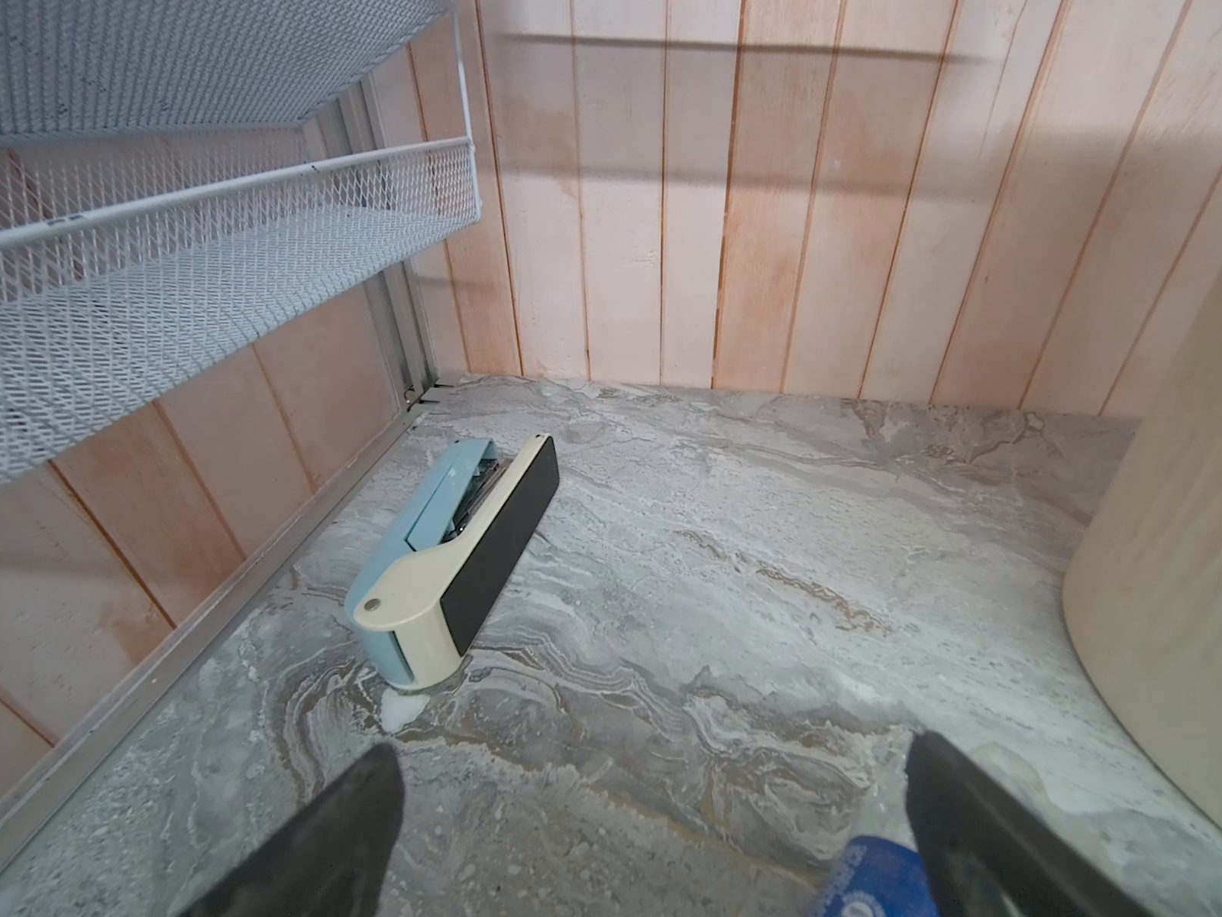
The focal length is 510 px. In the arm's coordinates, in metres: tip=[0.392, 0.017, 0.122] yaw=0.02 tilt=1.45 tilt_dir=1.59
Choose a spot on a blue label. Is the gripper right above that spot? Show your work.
Blue label: pixel (875, 883)
Going straight down, the gripper lands: below the picture
Gap right in the picture ≈ 0.059 m
Gap up in the picture ≈ 0.006 m
Picture right, in the arm's axes = (cos(yaw), sin(yaw)) = (cos(0.02), sin(0.02)) = (1.000, 0.020)
Picture up, in the arm's axes = (-sin(yaw), cos(yaw)) = (-0.020, 1.000)
Move = gap right · picture right + gap up · picture up = 0.059 · (1.000, 0.020) + 0.006 · (-0.020, 1.000) = (0.059, 0.007) m
Target = tip + move = (0.392, 0.017) + (0.059, 0.007) = (0.451, 0.024) m
Length of the move = √(0.059² + 0.007²) = 0.059 m
Lined up (within 0.02 m)? 0.059 ≥ 0.02, so no
